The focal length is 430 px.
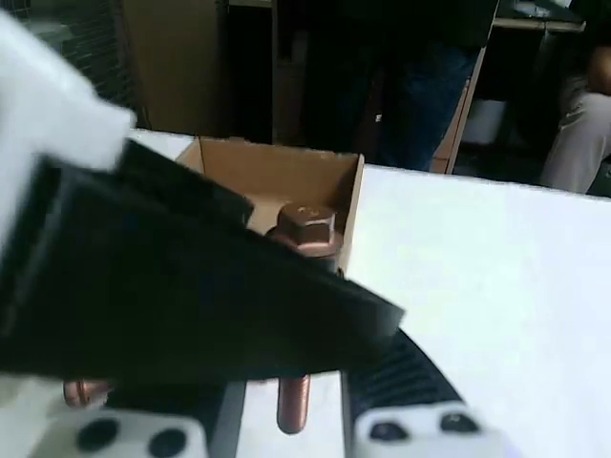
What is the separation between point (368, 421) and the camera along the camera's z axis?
78mm

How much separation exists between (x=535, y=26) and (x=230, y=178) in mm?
1202

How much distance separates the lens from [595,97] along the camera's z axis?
1035mm

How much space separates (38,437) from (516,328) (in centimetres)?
28.7

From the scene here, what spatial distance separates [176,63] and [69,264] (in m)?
1.19

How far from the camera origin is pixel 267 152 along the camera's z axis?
0.39 metres

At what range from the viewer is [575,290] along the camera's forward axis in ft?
1.05

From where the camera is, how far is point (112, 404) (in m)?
0.08

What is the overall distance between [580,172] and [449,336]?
101.9cm

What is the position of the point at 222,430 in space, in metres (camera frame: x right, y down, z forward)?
(-0.018, 0.039, 0.084)

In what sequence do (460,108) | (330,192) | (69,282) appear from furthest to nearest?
1. (460,108)
2. (330,192)
3. (69,282)

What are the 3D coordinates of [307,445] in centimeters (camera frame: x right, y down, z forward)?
(-0.3, 11.0, 22.0)

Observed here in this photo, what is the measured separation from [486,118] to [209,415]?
1.65 metres

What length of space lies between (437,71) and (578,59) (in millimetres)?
711

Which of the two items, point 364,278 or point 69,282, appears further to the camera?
point 364,278

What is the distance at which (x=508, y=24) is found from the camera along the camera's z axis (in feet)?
4.02

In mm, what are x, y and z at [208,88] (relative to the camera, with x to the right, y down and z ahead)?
(-316, -423, 1292)

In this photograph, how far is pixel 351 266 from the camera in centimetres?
33.5

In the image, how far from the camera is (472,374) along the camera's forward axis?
0.26 m

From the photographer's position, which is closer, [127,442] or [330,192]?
[127,442]

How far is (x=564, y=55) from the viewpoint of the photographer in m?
1.35

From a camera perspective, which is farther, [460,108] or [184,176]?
[460,108]

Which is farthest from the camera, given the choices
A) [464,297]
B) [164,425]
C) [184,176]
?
[464,297]
